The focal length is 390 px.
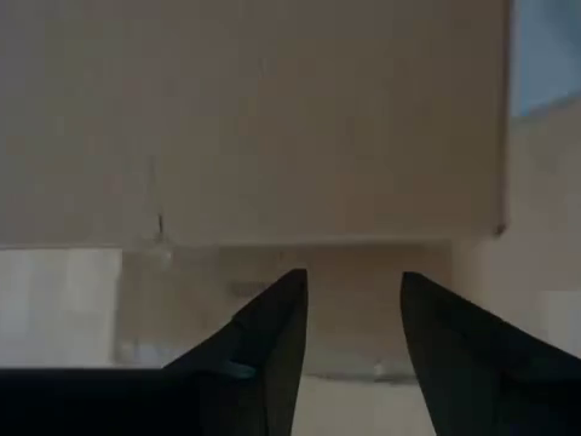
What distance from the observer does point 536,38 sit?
0.305 metres

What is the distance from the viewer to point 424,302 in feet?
0.281

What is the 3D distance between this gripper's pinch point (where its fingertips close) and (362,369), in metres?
0.217

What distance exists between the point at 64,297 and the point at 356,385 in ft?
0.957

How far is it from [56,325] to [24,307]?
0.044m

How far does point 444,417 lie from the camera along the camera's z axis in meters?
0.077

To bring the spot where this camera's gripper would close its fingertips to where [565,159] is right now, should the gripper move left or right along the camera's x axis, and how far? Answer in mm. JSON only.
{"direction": "right", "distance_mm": 194}

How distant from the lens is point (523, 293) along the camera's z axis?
0.277 m

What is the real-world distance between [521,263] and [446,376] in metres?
0.249

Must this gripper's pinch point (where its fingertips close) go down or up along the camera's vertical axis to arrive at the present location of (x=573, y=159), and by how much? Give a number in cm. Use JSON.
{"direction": "up", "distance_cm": 6.5}

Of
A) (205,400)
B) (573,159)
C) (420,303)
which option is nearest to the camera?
(205,400)

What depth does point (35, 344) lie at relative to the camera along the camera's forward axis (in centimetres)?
39.5

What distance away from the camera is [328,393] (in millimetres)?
308

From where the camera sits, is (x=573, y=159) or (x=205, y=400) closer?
(x=205, y=400)

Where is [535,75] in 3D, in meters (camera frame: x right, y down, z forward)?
(0.198, -0.115, 0.300)

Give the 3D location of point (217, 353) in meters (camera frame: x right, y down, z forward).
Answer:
(-0.012, 0.022, 0.064)

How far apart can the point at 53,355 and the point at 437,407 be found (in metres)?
0.409

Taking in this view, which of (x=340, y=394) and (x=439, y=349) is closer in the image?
(x=439, y=349)

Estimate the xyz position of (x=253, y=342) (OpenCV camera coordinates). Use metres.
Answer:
(-0.006, 0.021, 0.067)

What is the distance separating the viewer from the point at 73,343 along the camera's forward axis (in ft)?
1.256

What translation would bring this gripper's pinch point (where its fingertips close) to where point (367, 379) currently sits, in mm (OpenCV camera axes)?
(42, 105, 190)

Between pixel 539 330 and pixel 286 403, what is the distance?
26.9 cm

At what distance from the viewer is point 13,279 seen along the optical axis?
16.45 inches

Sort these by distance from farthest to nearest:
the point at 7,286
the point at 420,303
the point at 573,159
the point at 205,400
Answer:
the point at 7,286 > the point at 573,159 > the point at 420,303 > the point at 205,400

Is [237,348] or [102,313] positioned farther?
[102,313]

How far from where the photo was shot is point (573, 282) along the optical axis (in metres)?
0.269

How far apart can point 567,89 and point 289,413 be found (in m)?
0.335
